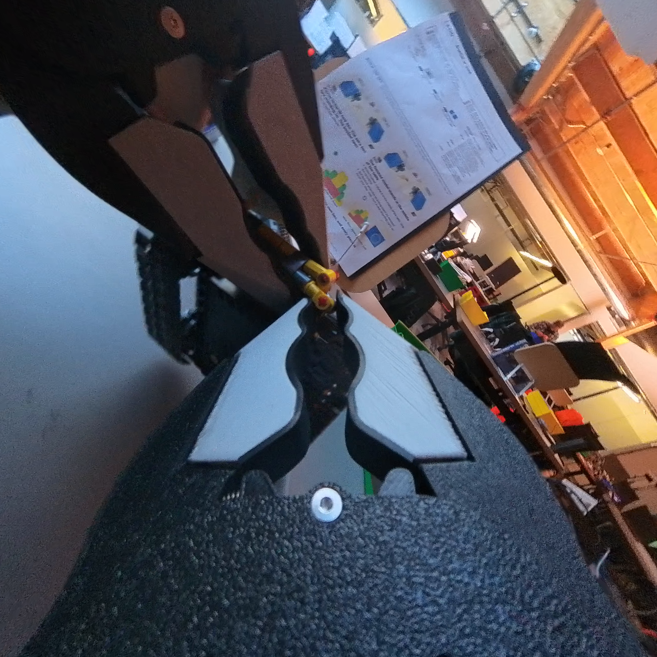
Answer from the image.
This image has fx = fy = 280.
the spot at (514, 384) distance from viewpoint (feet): 6.2
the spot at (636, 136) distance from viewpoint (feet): 12.1
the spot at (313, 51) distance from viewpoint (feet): 11.8
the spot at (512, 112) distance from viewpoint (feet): 15.7
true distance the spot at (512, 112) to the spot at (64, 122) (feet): 22.4
